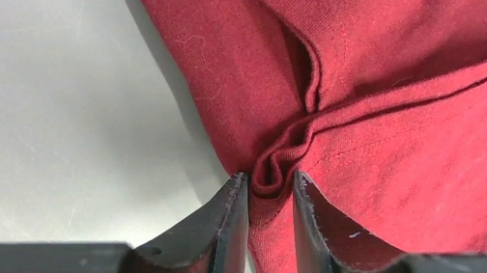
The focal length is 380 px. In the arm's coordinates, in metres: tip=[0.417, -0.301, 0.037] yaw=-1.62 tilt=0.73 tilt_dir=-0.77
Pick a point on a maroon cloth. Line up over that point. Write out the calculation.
Maroon cloth: pixel (287, 147)
Where the gripper would land: (270, 181)
Gap right in the picture: about 0.008 m
Gap up in the picture: about 0.012 m
Picture right, in the arm's axes = (cos(yaw), sin(yaw)) = (cos(-1.62), sin(-1.62)) = (-0.049, -0.999)
Picture up, in the arm's axes = (-sin(yaw), cos(yaw)) = (0.999, -0.049)
Move = gap right * picture right + gap up * picture up = 0.008 * (-0.049, -0.999) + 0.012 * (0.999, -0.049) = (0.012, -0.009) m
Goal = tip + move = (0.417, -0.301) + (0.012, -0.009) = (0.429, -0.310) m
Distance to move = sqrt(0.012^2 + (-0.009)^2) = 0.015 m
Lined up to begin with (within 0.02 m)? 0.015 < 0.02, so yes
